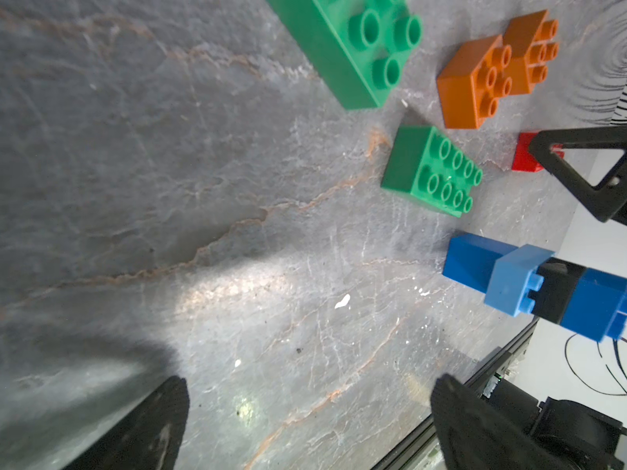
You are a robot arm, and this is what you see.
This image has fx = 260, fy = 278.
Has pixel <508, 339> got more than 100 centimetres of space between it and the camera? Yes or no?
no

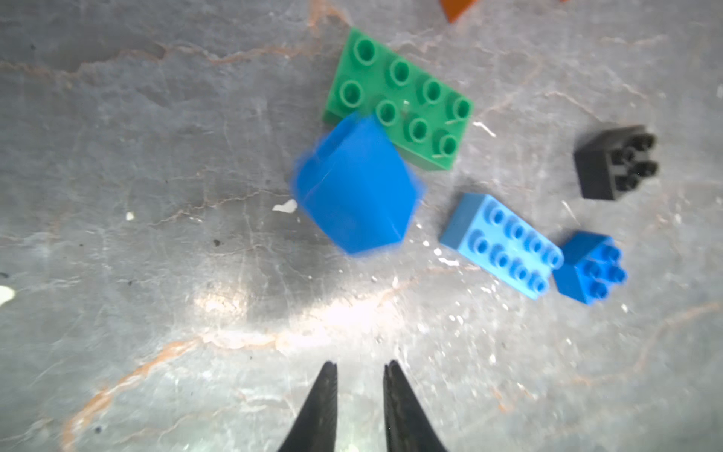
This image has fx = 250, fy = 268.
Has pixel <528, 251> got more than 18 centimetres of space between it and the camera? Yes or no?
no

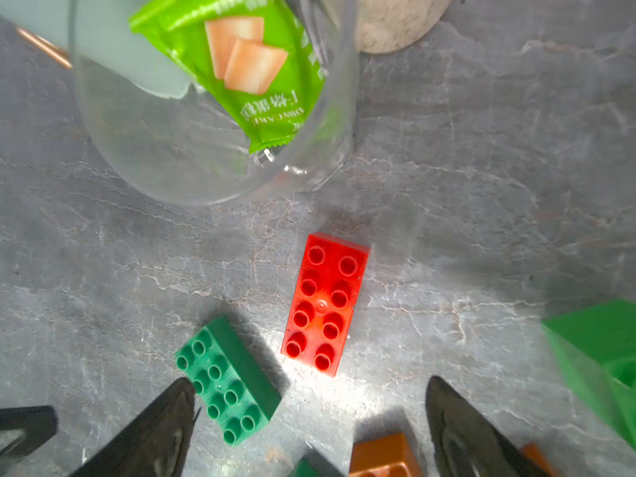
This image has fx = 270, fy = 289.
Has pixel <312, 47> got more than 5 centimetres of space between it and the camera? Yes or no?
yes

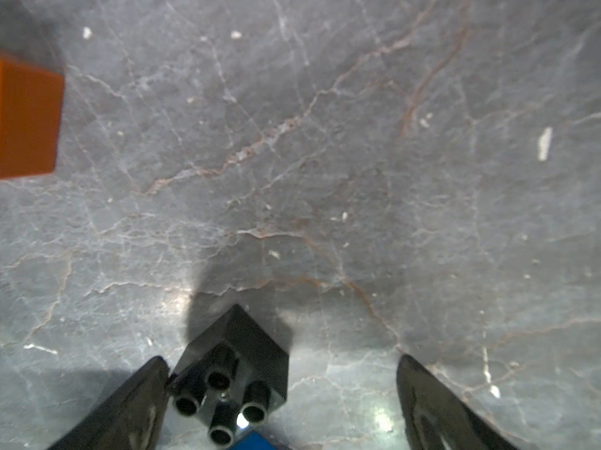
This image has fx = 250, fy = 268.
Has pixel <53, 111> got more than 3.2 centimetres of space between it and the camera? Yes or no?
yes

